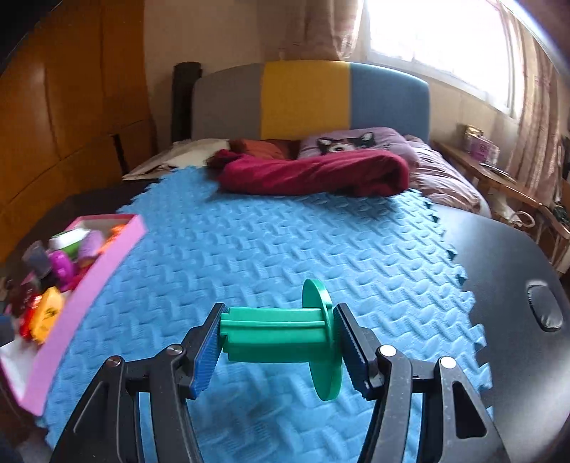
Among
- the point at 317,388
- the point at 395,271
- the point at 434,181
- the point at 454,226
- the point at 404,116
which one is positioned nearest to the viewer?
the point at 317,388

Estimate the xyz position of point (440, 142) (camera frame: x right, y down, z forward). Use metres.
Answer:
(0.921, -0.612, 0.893)

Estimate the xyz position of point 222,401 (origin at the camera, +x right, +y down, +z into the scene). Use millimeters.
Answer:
(-39, 105, 121)

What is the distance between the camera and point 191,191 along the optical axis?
1.200 feet

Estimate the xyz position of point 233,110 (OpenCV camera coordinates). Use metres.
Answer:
(-0.208, -0.623, 0.833)

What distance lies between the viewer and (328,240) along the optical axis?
24.9 cm

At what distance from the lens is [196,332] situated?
0.288 ft

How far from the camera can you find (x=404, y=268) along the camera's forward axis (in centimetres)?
21.2

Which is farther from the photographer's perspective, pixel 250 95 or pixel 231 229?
pixel 250 95

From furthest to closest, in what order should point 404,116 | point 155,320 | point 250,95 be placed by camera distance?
point 250,95
point 404,116
point 155,320

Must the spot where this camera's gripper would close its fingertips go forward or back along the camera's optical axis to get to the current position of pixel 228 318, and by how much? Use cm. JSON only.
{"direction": "back", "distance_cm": 2.3}

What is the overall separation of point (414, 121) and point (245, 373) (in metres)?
1.027

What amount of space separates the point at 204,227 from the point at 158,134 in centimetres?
142.5

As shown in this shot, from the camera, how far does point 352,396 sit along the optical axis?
12.1 centimetres

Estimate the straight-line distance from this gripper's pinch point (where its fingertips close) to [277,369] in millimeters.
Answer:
52

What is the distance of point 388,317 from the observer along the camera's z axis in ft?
0.553

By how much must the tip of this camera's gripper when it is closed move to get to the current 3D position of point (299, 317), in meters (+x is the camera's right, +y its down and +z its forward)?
(0.009, -0.001, -0.020)

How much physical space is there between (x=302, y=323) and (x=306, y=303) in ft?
0.109

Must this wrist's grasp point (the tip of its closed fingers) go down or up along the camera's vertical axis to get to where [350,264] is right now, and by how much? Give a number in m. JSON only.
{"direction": "up", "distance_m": 0.021}

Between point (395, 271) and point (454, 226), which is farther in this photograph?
point (454, 226)

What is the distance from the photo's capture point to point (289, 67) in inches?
27.46

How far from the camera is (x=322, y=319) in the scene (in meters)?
0.109

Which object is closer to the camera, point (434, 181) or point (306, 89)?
point (434, 181)

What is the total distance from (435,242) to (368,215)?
0.105 meters

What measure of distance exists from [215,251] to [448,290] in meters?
0.265

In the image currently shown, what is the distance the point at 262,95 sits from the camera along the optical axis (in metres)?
0.774

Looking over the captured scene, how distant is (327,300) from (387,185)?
0.263 metres
